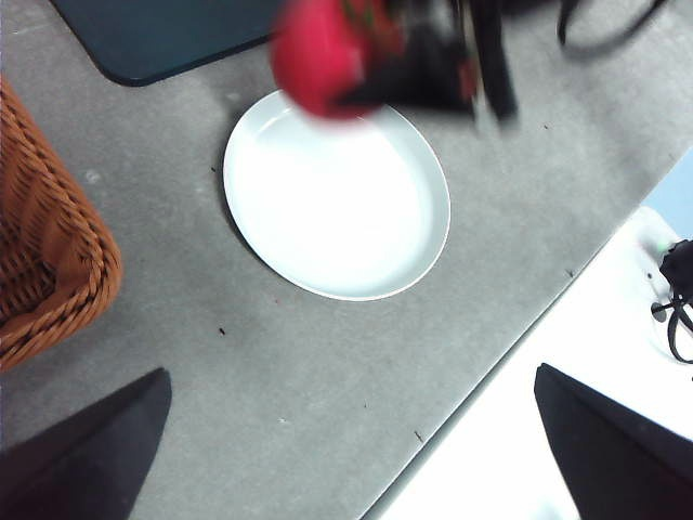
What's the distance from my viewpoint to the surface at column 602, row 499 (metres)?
Roughly 0.094 m.
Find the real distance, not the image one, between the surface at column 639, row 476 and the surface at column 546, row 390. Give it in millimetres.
Roughly 32 mm.
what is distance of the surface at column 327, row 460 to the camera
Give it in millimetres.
Roughly 333 mm.
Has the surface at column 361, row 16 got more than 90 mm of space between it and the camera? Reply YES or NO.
YES.
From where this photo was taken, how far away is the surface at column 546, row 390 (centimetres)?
Roughly 11.4 cm.
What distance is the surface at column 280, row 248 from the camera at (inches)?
Roughly 14.4 in.
